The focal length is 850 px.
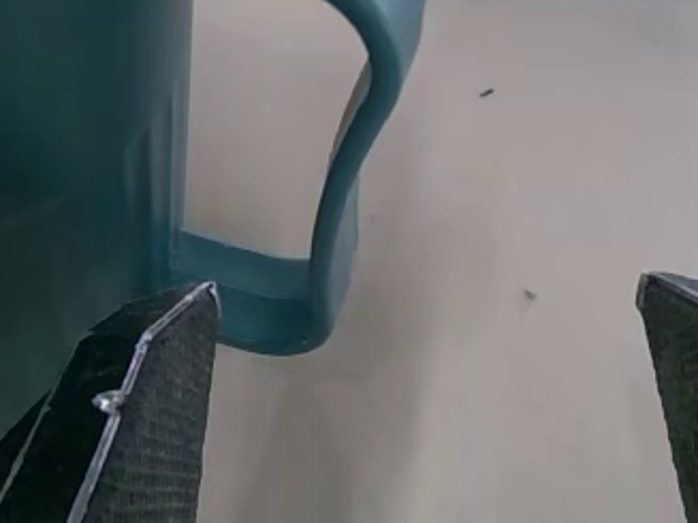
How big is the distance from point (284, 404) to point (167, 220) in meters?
0.036

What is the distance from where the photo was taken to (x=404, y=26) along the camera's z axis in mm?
90

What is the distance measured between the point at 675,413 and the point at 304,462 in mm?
59

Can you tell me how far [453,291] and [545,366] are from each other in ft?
0.068

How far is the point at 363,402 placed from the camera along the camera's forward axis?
0.139m

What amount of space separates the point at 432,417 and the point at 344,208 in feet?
0.143

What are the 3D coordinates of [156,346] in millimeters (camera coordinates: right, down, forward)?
(-18, 8, 78)

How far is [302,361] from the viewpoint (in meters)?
0.141

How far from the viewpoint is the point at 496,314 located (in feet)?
0.502

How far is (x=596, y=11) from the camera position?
216mm

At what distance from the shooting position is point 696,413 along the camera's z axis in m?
0.087

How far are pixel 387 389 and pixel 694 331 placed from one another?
0.207 ft

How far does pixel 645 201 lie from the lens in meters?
0.177

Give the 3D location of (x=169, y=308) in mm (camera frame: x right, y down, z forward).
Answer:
(-18, 5, 85)

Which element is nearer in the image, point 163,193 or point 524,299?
point 163,193

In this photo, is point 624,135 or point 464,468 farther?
point 624,135

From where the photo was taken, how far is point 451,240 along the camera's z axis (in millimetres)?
161

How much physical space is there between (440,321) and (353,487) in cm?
3.4

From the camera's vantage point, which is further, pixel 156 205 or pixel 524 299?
pixel 524 299

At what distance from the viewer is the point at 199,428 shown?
9.4 cm

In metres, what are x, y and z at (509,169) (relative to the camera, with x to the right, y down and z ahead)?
(0.033, -0.019, 0.175)
